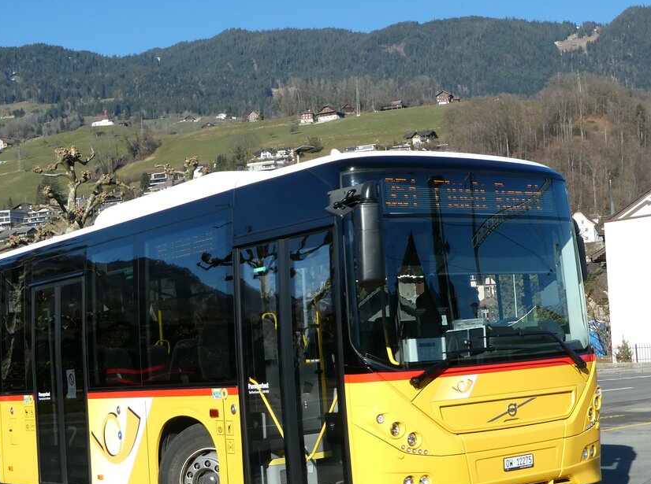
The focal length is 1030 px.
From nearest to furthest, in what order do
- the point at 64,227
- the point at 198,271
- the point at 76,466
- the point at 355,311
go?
the point at 355,311
the point at 198,271
the point at 76,466
the point at 64,227

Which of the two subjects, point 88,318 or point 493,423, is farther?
point 88,318

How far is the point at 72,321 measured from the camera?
463 inches

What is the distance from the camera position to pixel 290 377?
27.8 ft

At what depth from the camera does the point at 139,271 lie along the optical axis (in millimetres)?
10589

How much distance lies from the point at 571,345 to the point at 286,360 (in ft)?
8.10

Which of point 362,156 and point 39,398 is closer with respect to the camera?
point 362,156

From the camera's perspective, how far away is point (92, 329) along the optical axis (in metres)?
11.3

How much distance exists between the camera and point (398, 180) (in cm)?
827

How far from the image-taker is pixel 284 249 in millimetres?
8700

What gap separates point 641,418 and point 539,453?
11.6 metres

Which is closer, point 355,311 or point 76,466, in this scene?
point 355,311

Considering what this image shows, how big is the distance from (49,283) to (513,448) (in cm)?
643

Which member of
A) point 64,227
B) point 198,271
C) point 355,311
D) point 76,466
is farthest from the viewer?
point 64,227

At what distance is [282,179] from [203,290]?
4.80 feet

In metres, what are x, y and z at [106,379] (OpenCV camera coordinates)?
(-2.37, 1.49, 11.08)

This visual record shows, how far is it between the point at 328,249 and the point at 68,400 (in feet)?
16.3

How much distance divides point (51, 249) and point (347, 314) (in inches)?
226

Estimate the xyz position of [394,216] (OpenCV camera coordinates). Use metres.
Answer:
(0.54, -0.21, 8.13)

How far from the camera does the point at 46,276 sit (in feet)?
40.7

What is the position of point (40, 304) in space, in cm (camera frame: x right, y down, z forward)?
(-348, 77, 1252)

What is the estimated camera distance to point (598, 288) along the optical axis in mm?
72009

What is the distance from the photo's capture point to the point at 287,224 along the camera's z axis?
8.72 m
